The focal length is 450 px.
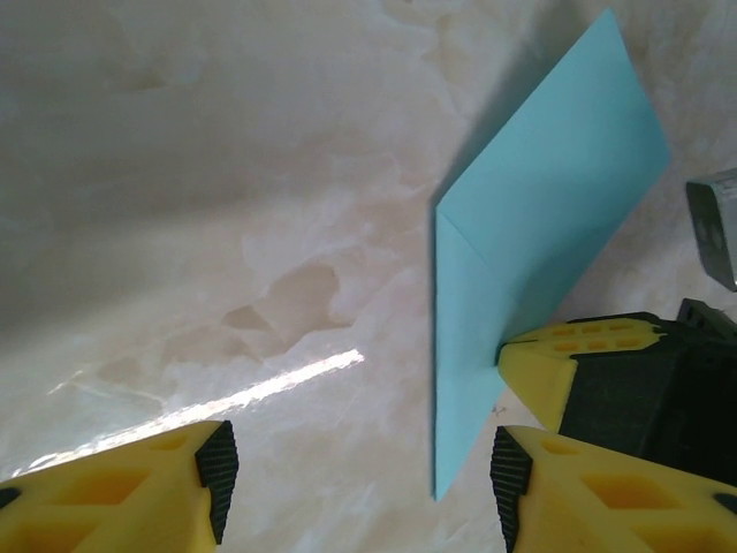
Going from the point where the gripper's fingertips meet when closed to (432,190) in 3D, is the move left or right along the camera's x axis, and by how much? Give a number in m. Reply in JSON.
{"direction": "right", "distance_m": 0.026}

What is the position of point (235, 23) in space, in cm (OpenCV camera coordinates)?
(-3.4, -6.9, 12.1)

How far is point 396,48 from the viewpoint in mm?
149

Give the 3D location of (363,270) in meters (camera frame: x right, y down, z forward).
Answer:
(0.001, -0.004, 0.162)

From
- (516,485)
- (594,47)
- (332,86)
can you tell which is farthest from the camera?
(594,47)

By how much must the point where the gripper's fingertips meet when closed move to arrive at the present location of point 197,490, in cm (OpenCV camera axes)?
(-2.8, 0.1, -1.9)

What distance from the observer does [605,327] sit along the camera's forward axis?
0.665ft

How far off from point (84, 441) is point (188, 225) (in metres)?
0.066

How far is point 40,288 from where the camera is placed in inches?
4.34

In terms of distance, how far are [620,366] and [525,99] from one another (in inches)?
4.47

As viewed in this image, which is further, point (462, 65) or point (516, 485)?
point (462, 65)

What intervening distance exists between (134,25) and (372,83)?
0.231 ft

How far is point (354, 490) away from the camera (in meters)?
0.183

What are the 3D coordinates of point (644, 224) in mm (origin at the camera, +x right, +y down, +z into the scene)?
(168, -33, 266)

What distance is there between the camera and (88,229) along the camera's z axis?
113 millimetres

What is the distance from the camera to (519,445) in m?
0.080

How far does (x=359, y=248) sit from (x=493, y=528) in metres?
0.187

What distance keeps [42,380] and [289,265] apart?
7.3 cm

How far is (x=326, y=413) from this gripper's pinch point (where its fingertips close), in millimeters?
75

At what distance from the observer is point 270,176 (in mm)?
136

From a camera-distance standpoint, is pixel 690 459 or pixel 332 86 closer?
pixel 332 86

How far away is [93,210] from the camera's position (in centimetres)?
11.3

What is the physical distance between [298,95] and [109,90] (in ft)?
0.166

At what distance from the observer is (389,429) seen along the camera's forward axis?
0.612 ft

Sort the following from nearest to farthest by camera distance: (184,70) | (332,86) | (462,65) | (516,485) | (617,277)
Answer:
(516,485) → (184,70) → (332,86) → (462,65) → (617,277)

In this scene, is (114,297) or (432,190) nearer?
(114,297)

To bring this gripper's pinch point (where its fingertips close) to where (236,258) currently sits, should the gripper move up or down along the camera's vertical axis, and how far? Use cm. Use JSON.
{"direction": "up", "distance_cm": 4.1}
